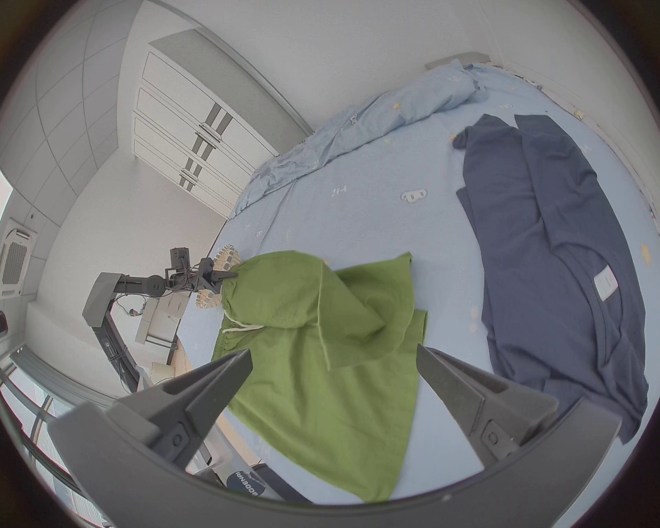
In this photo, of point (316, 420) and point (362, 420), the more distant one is point (316, 420).
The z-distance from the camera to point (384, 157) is 434 mm.
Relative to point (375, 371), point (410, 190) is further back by 113 mm.
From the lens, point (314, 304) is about 295 mm away.
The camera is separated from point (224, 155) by 1302 mm.
